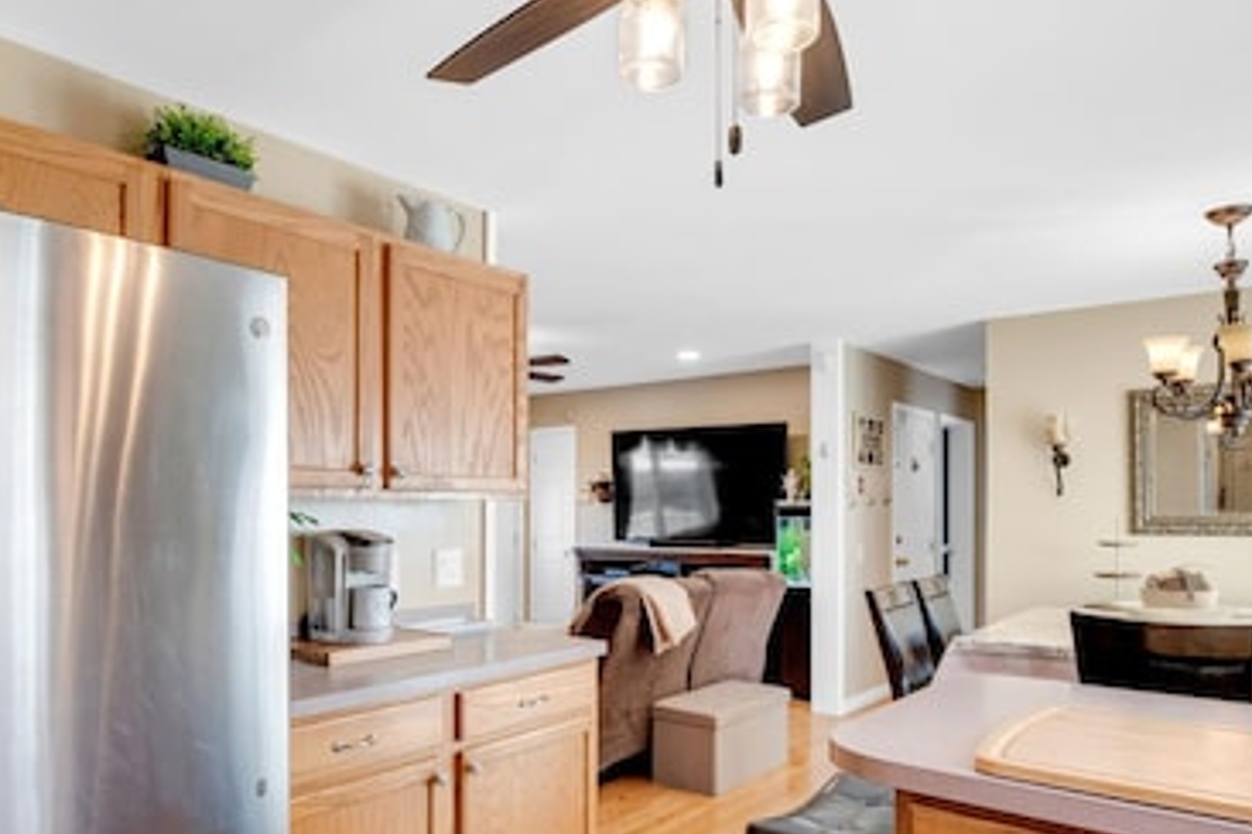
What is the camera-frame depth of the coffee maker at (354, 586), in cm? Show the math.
Edges: (348, 529), (348, 643)
Real size parallel to the image plane ≈ 31.0 cm
Apparent size = 643 - 529 = 114 px
Focal length ≈ 890 px
Depth = focal length · real size / apparent size = 890 · 31.0 / 114 = 242.0 cm
